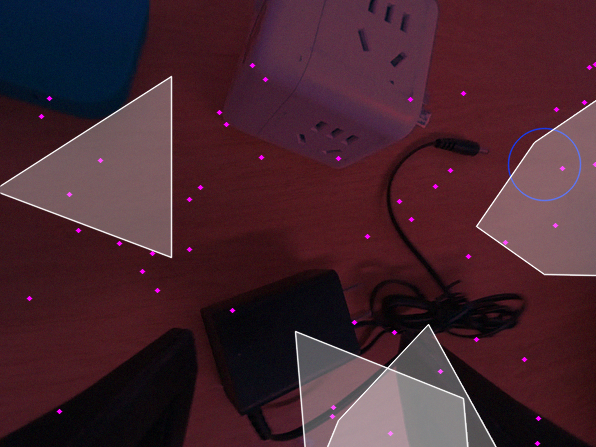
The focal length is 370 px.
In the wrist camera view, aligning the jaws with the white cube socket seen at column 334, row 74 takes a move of 0.010 m right and 0.064 m up.
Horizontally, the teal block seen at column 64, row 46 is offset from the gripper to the left.
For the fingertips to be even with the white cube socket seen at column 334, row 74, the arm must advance 0.045 m.
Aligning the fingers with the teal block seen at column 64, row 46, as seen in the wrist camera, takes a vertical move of 0.072 m up.
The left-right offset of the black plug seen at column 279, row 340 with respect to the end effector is 0.006 m left.
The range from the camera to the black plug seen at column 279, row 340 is 0.123 m.
